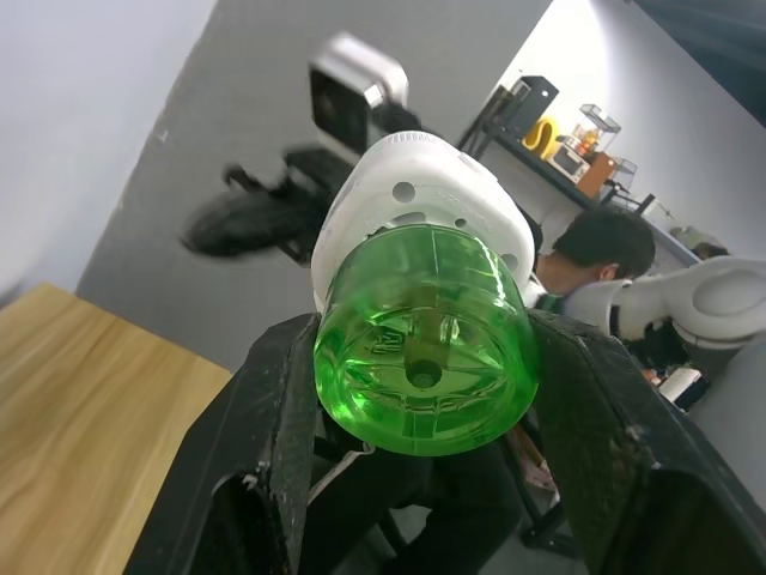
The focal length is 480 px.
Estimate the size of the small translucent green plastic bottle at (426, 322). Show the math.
Real size ≈ 4.9 cm
Opposite edges: (426, 225), (426, 454)
Apparent size = 454 − 225 = 229 px
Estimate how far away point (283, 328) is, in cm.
8.9
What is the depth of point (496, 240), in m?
0.13
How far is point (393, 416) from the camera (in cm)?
9.7
